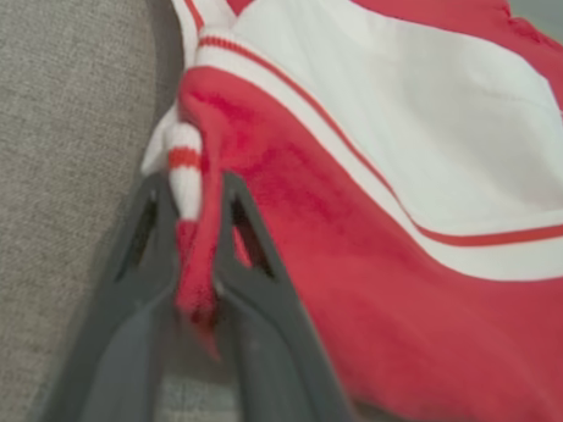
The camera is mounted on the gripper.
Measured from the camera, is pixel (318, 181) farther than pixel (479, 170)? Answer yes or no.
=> no
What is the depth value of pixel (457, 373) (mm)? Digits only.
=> 147
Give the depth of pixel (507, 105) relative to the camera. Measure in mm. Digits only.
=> 198
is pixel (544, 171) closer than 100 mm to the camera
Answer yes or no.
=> no
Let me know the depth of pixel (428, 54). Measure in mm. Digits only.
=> 210
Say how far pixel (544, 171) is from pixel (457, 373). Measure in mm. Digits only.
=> 81
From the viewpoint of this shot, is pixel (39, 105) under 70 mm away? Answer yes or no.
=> no
